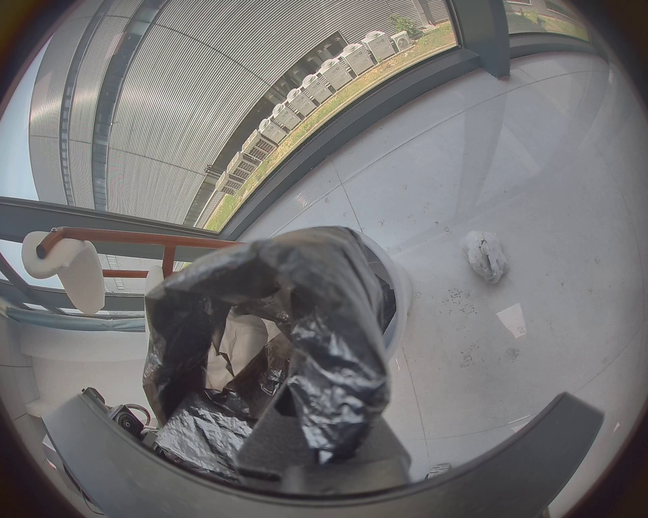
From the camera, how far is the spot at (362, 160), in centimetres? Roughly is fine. Approximately 49cm
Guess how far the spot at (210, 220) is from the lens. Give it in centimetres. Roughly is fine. Approximately 84cm
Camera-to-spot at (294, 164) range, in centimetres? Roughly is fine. Approximately 60cm
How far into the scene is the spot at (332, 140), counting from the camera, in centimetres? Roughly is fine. Approximately 52cm
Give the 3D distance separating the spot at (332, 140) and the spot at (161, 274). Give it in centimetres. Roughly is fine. Approximately 63cm
